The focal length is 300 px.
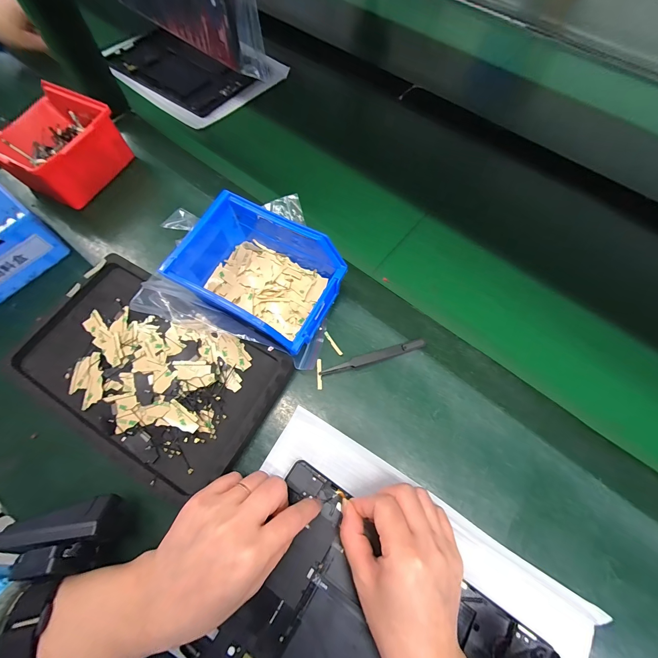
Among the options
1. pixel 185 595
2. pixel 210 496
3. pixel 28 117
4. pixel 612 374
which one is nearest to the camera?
pixel 185 595

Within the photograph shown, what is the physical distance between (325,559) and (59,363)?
1.040 ft

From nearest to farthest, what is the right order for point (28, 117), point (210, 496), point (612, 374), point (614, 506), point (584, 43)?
point (210, 496) → point (614, 506) → point (612, 374) → point (28, 117) → point (584, 43)

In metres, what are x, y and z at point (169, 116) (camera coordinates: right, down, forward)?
(-0.253, -0.337, 0.482)

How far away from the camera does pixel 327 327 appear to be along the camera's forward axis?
1.080 feet

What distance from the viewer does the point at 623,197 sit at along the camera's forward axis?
44.4cm

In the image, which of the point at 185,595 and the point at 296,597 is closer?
the point at 185,595

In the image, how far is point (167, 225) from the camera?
0.300m

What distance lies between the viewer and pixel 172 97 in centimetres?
51.0

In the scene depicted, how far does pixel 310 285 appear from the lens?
328 millimetres

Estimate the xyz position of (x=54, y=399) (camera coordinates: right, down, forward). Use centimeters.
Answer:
(-27.3, 7.0, 30.3)

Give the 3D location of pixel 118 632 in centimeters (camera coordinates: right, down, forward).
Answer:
(-12.7, 18.3, 18.3)

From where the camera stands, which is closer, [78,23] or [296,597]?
[296,597]

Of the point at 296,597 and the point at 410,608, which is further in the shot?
the point at 296,597

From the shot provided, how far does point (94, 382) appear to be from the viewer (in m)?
0.300

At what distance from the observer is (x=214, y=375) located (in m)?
0.292

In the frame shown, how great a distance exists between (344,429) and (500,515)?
154 mm

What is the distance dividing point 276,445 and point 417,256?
274 millimetres

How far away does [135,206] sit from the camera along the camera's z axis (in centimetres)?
41.5

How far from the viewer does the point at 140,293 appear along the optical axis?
1.014 ft

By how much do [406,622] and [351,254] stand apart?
1.110ft

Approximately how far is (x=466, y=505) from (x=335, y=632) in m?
0.144

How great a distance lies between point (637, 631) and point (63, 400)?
53.6 centimetres
